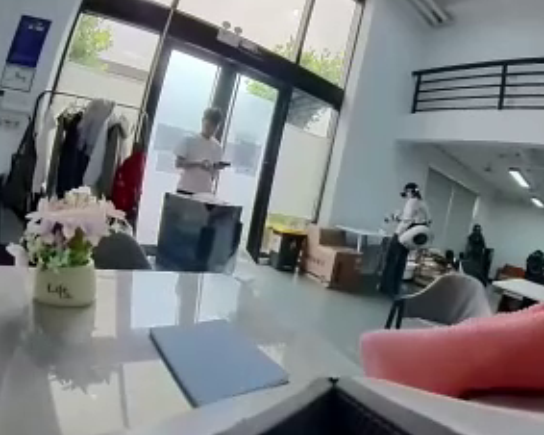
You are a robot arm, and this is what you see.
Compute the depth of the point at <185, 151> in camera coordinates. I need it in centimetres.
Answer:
292.9 centimetres
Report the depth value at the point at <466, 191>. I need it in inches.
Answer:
216.0 inches
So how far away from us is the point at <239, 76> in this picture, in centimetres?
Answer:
356.8 centimetres
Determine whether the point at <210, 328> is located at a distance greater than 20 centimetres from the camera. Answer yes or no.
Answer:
Yes
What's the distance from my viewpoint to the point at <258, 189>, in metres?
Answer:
3.875 metres
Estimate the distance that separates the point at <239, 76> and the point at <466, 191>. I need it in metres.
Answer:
5.183 metres
